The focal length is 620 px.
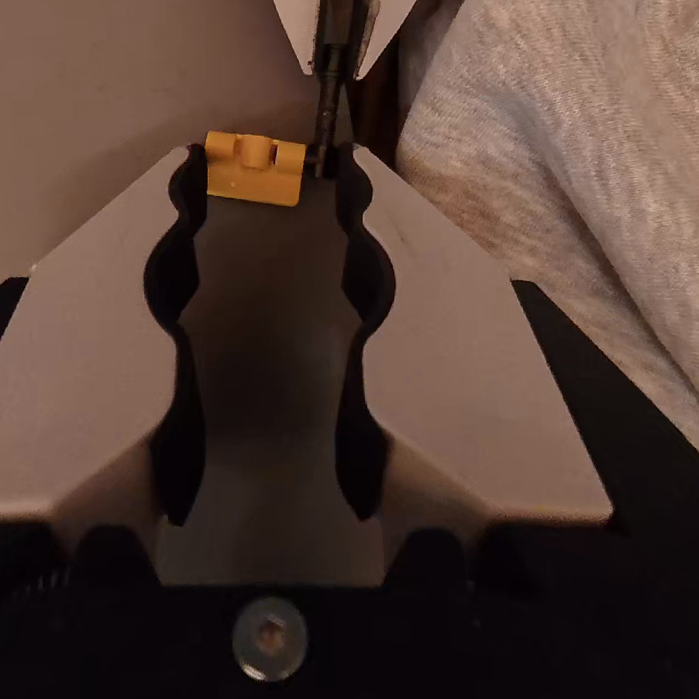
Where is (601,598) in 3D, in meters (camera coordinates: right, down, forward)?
(0.022, 0.021, 0.066)

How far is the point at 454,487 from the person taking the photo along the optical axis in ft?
0.236

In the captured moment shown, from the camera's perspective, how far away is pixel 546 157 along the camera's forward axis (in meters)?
0.127

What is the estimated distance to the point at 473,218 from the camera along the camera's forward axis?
0.137 m

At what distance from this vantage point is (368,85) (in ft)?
0.553

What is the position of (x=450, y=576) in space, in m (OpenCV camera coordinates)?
(0.009, 0.020, 0.065)

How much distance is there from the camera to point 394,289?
0.093 meters

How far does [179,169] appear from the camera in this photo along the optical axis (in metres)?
0.114

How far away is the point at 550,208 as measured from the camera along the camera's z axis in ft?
0.443

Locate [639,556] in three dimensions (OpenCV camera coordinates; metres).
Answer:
(0.027, 0.018, 0.069)

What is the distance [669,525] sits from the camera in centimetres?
7.2

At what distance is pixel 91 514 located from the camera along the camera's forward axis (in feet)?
0.220
